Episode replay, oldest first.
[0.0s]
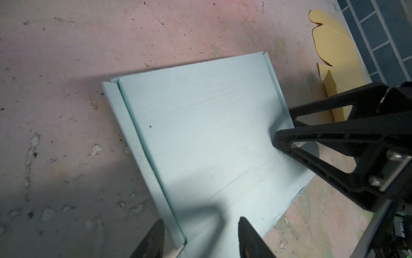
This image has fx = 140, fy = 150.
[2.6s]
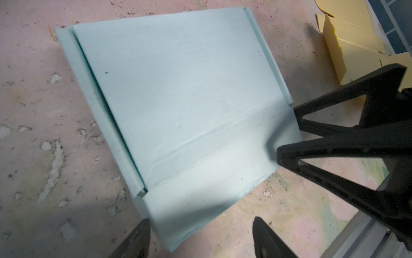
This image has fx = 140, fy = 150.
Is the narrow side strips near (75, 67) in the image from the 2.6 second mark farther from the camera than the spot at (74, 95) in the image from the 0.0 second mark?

No.

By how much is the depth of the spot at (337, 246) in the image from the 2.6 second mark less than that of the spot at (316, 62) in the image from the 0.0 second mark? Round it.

5 inches.

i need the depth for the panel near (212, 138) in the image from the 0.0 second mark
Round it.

Approx. 4 inches.

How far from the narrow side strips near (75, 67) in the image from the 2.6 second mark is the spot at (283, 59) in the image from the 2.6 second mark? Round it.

Approx. 10 inches.

